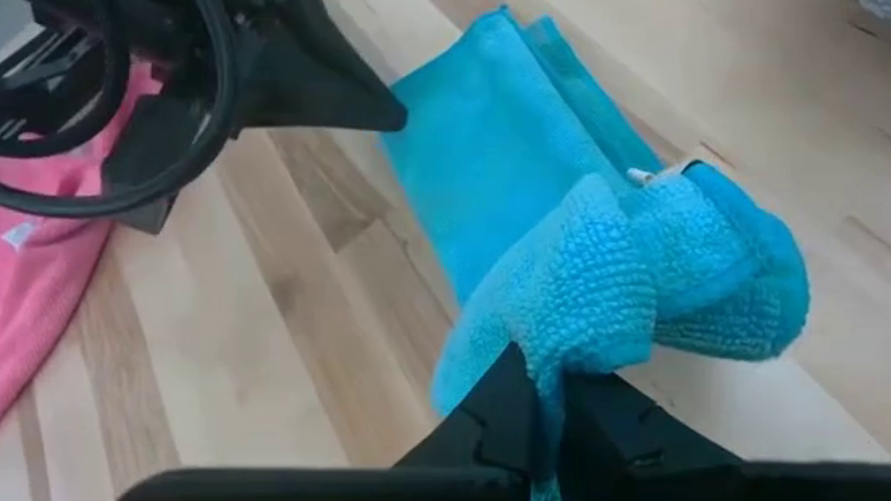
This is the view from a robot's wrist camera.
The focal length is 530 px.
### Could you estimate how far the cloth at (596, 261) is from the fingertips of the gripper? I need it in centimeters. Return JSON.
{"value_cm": 3}

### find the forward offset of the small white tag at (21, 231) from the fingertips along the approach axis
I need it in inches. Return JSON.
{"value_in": 10}

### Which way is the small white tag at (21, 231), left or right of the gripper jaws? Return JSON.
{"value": "left"}

